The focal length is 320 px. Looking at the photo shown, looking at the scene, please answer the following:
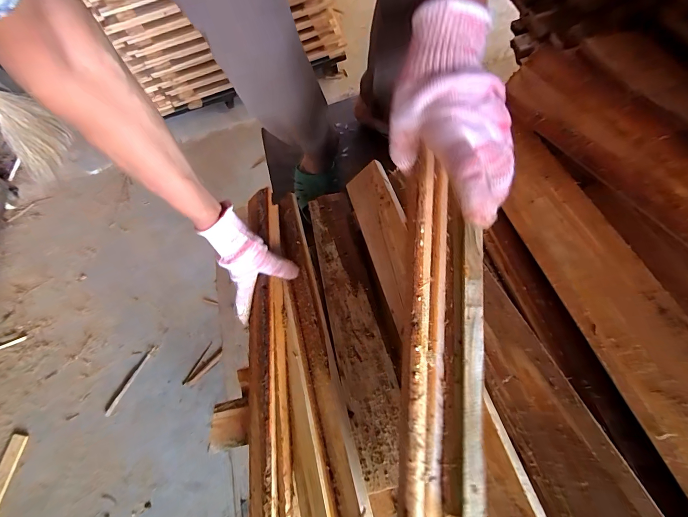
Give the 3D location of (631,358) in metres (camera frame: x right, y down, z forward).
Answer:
(0.246, 0.086, 0.271)

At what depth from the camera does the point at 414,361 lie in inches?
10.79

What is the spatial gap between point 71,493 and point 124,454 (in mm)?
223

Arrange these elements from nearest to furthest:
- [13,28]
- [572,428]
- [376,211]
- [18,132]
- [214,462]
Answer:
[13,28]
[572,428]
[376,211]
[214,462]
[18,132]

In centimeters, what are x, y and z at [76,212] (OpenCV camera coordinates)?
(-144.7, -24.7, 171.6)

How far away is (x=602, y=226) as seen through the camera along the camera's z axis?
31.0cm

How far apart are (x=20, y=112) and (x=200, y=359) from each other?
1.670 meters

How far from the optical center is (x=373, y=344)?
1.420 feet

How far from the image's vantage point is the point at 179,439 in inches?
48.17

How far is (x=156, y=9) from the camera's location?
72.6 centimetres

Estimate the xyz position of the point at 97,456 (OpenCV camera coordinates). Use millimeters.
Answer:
(-950, 761, 1222)

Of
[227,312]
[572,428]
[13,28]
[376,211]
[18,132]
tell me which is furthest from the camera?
[18,132]

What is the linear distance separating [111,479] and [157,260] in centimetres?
89.5

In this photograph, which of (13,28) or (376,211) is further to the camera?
(376,211)

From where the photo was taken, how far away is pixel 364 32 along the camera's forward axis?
6.782ft

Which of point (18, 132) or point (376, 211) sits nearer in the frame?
point (376, 211)

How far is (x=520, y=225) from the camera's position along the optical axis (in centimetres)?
35.3

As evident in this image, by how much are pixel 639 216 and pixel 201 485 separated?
1453 millimetres

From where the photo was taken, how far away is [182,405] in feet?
4.212

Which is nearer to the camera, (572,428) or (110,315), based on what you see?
(572,428)

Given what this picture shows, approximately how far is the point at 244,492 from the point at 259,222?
673mm

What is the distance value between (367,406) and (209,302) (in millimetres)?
1250

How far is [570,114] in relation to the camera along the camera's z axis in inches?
13.01
